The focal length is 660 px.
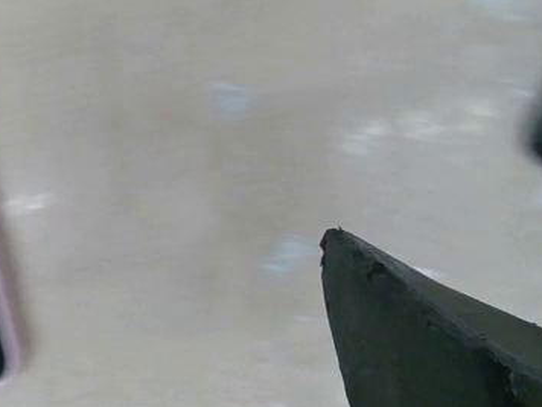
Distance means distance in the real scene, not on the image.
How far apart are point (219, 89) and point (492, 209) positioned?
0.402 ft

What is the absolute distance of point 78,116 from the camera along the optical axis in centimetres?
27.9

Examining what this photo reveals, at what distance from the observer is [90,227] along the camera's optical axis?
0.938ft

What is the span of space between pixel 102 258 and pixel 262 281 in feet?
0.232

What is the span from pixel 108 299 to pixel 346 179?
0.116m

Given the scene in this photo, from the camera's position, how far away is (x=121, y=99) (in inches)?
10.98

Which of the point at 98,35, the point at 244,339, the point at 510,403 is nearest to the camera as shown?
the point at 510,403

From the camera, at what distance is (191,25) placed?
0.905ft

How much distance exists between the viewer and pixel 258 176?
0.938ft

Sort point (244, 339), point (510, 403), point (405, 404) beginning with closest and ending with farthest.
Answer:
point (510, 403)
point (405, 404)
point (244, 339)

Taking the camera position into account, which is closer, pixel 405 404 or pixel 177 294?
pixel 405 404

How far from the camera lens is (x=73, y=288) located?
0.289 m

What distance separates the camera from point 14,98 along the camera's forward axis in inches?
10.88

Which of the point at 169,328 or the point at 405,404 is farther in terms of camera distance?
the point at 169,328

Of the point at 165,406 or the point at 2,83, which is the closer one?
the point at 2,83

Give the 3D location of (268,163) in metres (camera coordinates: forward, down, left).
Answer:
(0.285, -0.017, 0.002)

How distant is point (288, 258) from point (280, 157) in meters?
0.043

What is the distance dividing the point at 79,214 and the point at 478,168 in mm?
169

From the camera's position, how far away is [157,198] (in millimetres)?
285

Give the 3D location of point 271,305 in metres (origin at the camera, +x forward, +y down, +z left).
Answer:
(0.294, 0.044, 0.001)

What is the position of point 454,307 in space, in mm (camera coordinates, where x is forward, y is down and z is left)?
(107, 15, -27)

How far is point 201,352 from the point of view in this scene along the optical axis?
296 millimetres

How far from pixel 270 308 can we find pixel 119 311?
2.62 inches
